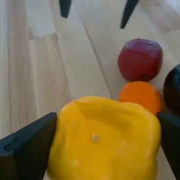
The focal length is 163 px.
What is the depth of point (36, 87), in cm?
20.8
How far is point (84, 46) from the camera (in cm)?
22.9
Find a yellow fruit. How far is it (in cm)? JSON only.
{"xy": [105, 137], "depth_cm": 9.3}
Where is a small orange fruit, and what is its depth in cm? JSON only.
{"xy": [140, 96], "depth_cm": 14.6}
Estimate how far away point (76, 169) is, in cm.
8.3
